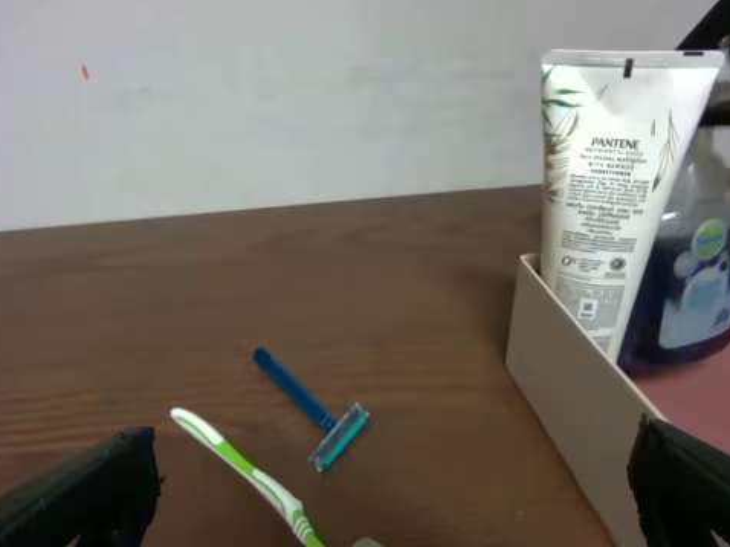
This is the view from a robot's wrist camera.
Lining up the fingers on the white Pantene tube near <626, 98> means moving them eleven centimetres right and five centimetres up.
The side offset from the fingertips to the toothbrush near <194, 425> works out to twelve centimetres left.
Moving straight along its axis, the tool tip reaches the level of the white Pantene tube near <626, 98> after sixteen centimetres.
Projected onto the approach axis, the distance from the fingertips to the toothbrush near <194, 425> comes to sixteen centimetres.
